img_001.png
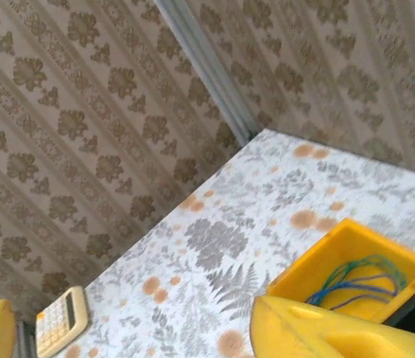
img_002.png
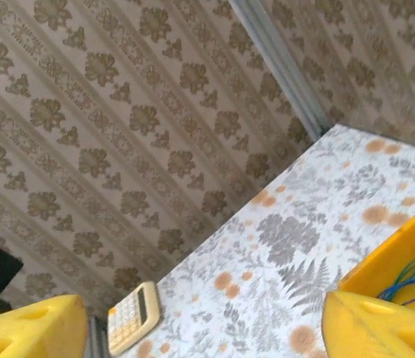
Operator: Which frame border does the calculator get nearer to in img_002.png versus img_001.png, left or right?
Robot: right
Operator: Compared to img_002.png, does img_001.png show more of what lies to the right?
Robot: yes
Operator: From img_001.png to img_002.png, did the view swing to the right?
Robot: no
